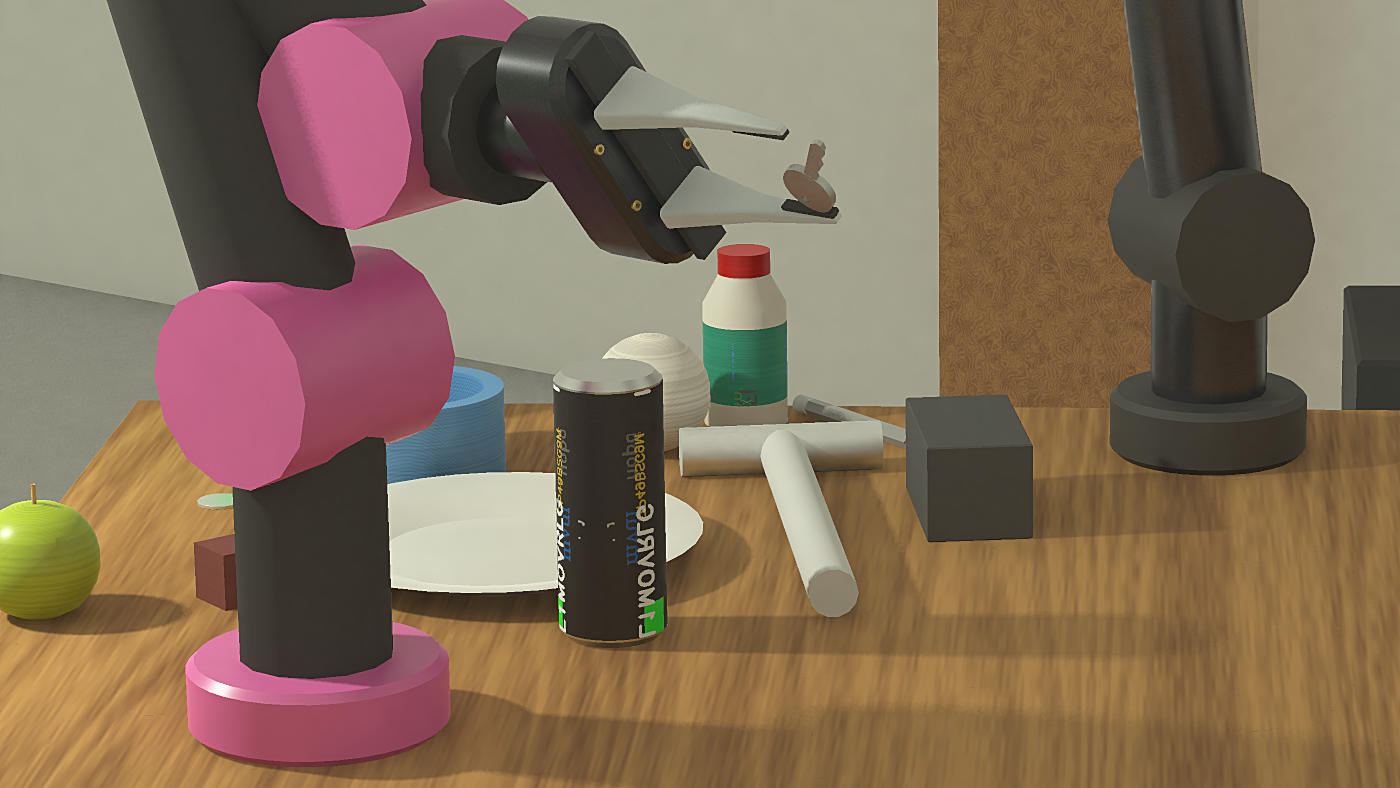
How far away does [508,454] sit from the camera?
262.9 cm

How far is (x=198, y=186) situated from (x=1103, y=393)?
11.390 ft

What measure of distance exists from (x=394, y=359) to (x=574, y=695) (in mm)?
204

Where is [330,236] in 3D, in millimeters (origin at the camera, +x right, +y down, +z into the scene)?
(-167, -71, 2126)

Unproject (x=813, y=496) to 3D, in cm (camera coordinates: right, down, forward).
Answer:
(5.9, 5.3, 245.2)

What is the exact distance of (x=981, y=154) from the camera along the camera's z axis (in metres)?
5.452

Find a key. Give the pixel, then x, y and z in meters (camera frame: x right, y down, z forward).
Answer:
(809, 180), at (0.045, -0.088, 1.940)

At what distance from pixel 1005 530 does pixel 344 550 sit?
45.2cm

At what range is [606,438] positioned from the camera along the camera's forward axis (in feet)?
7.424

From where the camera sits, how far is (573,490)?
227.6cm

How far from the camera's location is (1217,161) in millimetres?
2538

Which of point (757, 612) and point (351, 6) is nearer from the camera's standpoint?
point (351, 6)

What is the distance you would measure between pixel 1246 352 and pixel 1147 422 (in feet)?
0.218

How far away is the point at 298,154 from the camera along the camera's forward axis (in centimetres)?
210.3

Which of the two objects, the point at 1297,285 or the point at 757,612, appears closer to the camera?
the point at 757,612

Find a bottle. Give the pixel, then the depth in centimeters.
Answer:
(745,340), 265.2 centimeters

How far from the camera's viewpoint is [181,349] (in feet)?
6.960

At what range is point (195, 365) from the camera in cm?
211.8

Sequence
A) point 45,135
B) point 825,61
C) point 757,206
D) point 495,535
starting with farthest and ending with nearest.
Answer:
point 45,135 > point 825,61 > point 495,535 > point 757,206
